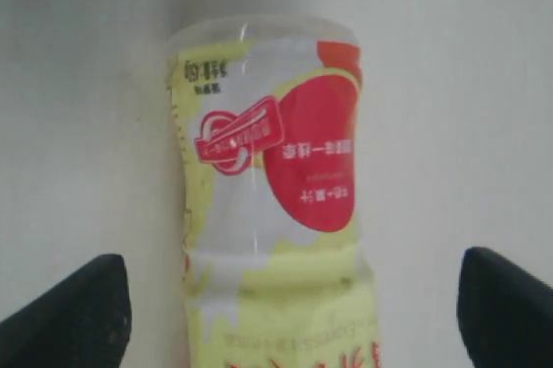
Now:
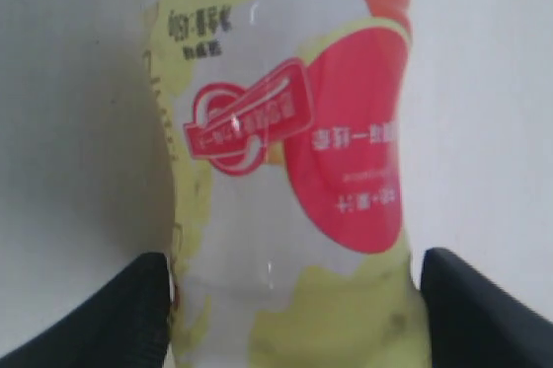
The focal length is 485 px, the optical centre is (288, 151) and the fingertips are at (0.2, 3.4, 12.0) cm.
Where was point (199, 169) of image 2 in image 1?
[205, 170]
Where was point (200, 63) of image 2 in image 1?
[206, 97]
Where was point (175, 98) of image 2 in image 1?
[188, 120]
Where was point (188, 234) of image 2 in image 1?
[196, 216]
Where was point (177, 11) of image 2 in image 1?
[191, 61]
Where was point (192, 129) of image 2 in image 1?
[199, 142]
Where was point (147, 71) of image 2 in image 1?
[169, 100]
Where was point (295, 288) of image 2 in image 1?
[270, 254]
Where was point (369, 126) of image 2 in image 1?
[325, 142]
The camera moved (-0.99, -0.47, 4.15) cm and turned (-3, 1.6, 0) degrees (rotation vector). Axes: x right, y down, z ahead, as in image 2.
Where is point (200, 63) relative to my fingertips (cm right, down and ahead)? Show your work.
In image 1: (206, 97)
Lens distortion: small
Corrected for the turn = (206, 97) rotated by (3, -1.6, 0) degrees = (191, 71)
Disparity in x = 191 − 200 = -9 px, too small to triangulate
Estimated depth ≈ 10.0 cm
Right of the camera = (x − centre x) × depth ÷ focal length = (200 − 288) × 10.0 ÷ 485 = -1.8 cm
Down from the camera = (y − centre y) × depth ÷ focal length = (63 − 151) × 10.0 ÷ 485 = -1.8 cm
From the fingertips = (right, down, depth) − fingertips = (-1.8, -1.8, 10.0) − (0.2, 3.4, 12.0) = (-2.0, -5.2, -2.0) cm
Between the fingers? no
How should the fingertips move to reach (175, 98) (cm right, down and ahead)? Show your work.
In image 1: (188, 120)
Lens distortion: small
Corrected for the turn = (188, 120) rotated by (3, -1.6, 0) degrees = (173, 94)
Disparity in y = 94 − 98 = -4 px, too small to triangulate
Estimated depth ≈ 10.5 cm
Right of the camera = (x − centre x) × depth ÷ focal length = (175 − 288) × 10.5 ÷ 485 = -2.4 cm
Down from the camera = (y − centre y) × depth ÷ focal length = (98 − 151) × 10.5 ÷ 485 = -1.1 cm
From the fingertips = (right, down, depth) − fingertips = (-2.4, -1.1, 10.5) − (0.2, 3.4, 12.0) = (-2.6, -4.5, -1.5) cm
Between the fingers? no
